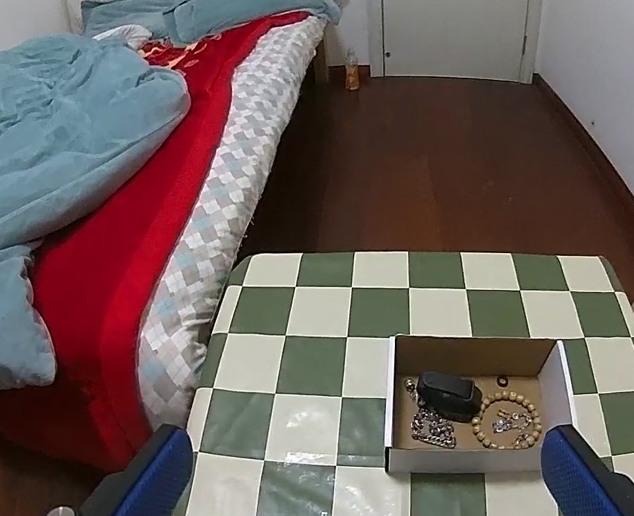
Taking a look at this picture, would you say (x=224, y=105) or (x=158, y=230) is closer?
(x=158, y=230)

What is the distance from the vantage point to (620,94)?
1.20 m

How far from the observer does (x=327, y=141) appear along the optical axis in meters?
1.72

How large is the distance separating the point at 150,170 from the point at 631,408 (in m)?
0.84

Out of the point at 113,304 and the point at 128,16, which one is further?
the point at 128,16

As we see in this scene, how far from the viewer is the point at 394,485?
361 millimetres

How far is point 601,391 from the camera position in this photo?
39.1cm

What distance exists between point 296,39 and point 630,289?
137.6cm

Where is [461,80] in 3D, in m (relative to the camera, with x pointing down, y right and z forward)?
(-1.018, 0.776, 2.146)

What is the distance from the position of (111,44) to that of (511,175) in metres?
1.39

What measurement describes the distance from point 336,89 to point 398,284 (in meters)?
1.85

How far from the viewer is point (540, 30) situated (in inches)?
73.14

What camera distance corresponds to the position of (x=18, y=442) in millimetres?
660

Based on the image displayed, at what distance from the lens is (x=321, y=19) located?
1673mm

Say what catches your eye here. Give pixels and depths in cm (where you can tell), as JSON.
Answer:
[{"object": "open cardboard box", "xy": [474, 462], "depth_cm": 33.1}, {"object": "small dark ring", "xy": [502, 382]}, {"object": "bed", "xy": [98, 221], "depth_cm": 64.2}, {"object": "black case", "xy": [448, 389], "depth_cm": 37.5}, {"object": "wooden bead bracelet", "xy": [505, 422]}, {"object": "silver chain", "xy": [434, 431]}]

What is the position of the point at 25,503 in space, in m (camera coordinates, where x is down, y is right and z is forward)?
(0.572, -0.758, 0.744)

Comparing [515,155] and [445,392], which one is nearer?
[445,392]

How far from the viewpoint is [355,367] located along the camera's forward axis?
0.47 m
